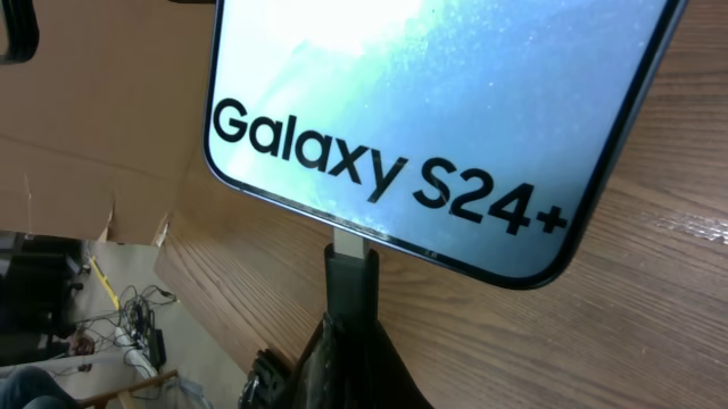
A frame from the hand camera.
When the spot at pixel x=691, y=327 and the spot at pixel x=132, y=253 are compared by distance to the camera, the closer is the spot at pixel x=691, y=327.
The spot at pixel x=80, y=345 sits 2836 millimetres from the camera.
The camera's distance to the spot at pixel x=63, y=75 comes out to 598 millimetres.
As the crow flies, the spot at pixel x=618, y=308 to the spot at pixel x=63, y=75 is 818 millimetres.
